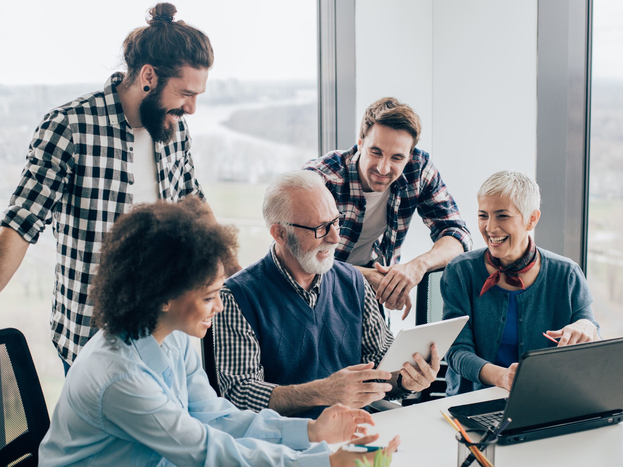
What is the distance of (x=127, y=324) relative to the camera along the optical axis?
123 centimetres

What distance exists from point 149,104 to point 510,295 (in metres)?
1.46

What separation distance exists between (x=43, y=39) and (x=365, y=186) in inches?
69.4

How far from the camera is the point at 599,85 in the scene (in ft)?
9.36

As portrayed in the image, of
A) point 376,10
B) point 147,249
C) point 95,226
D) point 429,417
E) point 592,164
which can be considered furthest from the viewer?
point 376,10

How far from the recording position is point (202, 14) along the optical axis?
319 centimetres

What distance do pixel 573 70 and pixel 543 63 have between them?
7.0 inches

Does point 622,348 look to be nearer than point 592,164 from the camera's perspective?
Yes

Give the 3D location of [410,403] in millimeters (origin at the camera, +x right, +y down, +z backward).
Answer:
(414, 713, -2397)

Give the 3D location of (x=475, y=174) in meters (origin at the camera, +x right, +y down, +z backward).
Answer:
(1.01, -0.36, -3.52)

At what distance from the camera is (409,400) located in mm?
2364

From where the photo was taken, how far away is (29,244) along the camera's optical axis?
1857 millimetres

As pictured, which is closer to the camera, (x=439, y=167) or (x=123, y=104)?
(x=123, y=104)

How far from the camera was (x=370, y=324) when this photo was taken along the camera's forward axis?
2010 mm

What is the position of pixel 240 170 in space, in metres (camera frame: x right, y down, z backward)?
(-0.44, -0.39, -3.56)

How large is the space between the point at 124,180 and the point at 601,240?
233 cm

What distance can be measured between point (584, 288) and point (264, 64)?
89.5 inches

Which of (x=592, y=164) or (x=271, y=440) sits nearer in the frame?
(x=271, y=440)

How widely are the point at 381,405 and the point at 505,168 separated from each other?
79.5 inches

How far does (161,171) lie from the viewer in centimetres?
224

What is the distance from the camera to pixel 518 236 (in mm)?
2068

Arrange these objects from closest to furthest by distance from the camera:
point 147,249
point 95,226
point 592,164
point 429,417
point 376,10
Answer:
point 147,249
point 429,417
point 95,226
point 592,164
point 376,10

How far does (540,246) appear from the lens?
3089 millimetres
